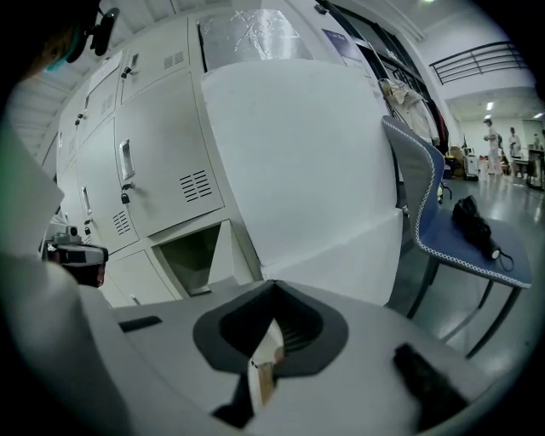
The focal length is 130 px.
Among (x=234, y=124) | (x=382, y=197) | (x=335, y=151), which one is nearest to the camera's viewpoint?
(x=234, y=124)

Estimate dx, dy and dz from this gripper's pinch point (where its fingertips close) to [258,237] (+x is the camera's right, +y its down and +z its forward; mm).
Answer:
(-33, -4, 207)

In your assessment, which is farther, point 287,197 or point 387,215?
point 387,215

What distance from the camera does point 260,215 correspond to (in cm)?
30.8

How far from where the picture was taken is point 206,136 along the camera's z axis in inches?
10.21

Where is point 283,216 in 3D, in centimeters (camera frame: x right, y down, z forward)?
(2.1, -0.1, 31.1)

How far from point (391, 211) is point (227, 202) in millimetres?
522

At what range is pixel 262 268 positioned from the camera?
1.009 ft

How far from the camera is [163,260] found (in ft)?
1.027

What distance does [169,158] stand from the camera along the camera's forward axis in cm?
24.5

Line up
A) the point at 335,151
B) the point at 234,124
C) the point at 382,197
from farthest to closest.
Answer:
the point at 382,197 > the point at 335,151 > the point at 234,124

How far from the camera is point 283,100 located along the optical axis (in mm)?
240

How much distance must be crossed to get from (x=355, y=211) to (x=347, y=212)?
0.032 m

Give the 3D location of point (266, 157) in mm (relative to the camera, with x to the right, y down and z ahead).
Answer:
(-19, -134, 271)

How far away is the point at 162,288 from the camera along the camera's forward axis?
0.310 metres

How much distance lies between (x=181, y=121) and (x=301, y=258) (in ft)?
1.534

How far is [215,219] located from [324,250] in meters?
0.302

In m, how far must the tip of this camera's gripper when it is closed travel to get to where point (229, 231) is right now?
0.171

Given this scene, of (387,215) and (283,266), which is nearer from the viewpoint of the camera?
(283,266)

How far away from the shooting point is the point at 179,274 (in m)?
0.363

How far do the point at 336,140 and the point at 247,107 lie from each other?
9.09 inches

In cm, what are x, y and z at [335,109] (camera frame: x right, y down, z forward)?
(16.2, -28.5, 26.1)

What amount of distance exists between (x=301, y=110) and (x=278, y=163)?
150 mm

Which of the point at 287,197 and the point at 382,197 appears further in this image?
the point at 382,197

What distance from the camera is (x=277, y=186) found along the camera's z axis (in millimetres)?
292

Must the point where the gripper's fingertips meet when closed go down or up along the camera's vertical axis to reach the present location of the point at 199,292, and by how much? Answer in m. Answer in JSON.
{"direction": "down", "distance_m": 0.224}

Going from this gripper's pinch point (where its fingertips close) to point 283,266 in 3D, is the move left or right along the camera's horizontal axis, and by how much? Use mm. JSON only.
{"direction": "right", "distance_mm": 31}
